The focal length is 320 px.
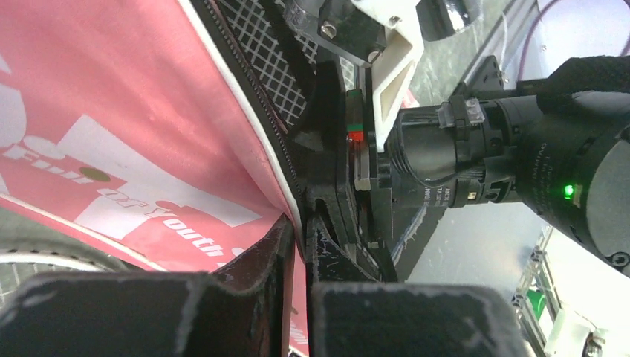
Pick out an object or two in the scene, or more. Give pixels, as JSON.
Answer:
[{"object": "floppy pink cover", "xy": [111, 89]}]

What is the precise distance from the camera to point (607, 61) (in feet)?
0.51

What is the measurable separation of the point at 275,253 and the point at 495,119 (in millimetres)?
133

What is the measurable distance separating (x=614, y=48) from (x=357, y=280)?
771 mm

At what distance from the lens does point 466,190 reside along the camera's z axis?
0.17 m

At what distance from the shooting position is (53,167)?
0.579 ft

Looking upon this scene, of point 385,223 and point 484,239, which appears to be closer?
point 385,223

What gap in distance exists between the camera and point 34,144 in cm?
17.1

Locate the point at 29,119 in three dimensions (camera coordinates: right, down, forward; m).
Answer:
(-0.149, -0.032, 0.166)

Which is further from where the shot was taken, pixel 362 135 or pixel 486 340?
pixel 362 135

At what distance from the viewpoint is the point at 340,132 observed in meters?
0.14

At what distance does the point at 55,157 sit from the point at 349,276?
184 mm

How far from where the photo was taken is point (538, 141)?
14.7 centimetres

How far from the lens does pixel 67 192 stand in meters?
0.18

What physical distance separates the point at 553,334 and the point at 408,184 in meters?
0.99

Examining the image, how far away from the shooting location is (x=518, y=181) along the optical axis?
159mm

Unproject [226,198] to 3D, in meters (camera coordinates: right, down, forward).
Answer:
(-0.050, 0.010, 0.181)

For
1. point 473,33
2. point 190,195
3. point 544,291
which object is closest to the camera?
point 190,195
